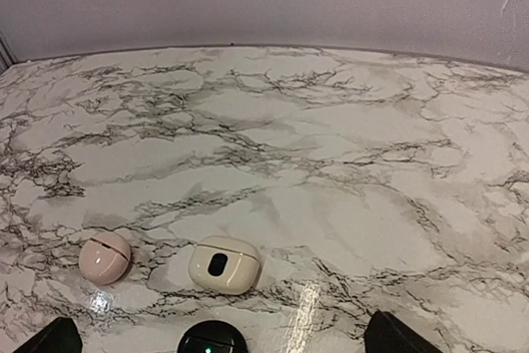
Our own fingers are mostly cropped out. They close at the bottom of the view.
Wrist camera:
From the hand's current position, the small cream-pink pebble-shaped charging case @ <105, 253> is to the left.
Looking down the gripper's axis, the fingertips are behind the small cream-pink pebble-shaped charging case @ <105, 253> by 158 millimetres.
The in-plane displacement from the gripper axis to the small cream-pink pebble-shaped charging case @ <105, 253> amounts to 99 millimetres to the left and 104 millimetres down.
